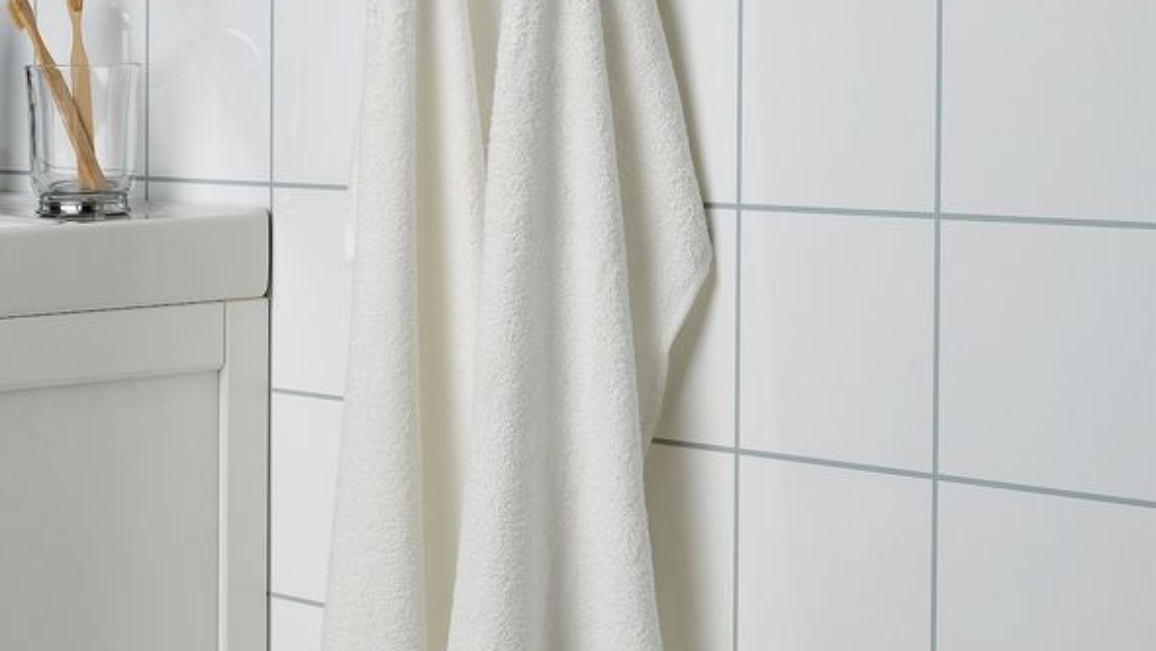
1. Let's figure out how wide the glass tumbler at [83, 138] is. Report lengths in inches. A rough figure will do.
around 3 inches
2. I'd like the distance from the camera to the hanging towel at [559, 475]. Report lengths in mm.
around 1815 millimetres
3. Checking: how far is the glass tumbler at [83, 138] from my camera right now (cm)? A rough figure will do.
around 208 centimetres
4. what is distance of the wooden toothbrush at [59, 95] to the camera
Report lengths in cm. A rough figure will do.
around 208 centimetres
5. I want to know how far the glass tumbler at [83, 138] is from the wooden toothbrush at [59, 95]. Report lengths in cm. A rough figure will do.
around 4 centimetres
